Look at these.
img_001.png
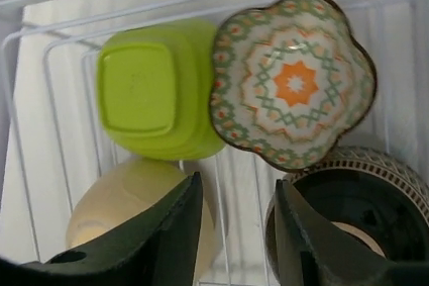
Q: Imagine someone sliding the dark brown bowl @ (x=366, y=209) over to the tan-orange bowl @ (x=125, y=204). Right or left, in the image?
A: left
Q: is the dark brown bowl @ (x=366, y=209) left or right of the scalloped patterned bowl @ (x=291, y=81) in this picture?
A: right
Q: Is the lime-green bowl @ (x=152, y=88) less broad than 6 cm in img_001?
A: no
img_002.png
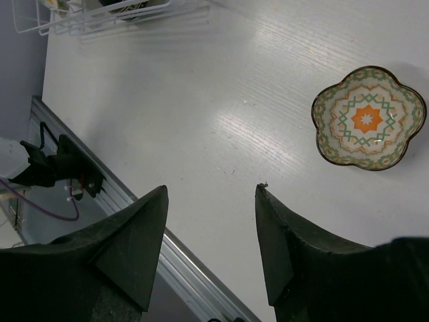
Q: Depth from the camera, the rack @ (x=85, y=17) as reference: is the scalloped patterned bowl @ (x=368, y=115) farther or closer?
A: closer
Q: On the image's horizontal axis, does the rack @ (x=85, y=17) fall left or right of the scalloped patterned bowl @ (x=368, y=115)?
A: left
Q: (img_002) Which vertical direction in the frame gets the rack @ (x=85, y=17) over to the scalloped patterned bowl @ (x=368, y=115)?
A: down
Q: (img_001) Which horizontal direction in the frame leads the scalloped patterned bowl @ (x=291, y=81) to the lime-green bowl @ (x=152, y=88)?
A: left
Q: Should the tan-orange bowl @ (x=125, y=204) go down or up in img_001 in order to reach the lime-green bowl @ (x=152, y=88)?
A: up
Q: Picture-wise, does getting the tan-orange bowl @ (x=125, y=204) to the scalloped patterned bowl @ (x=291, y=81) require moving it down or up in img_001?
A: up
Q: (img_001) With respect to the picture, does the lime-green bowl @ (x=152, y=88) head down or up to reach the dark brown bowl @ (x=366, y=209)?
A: down
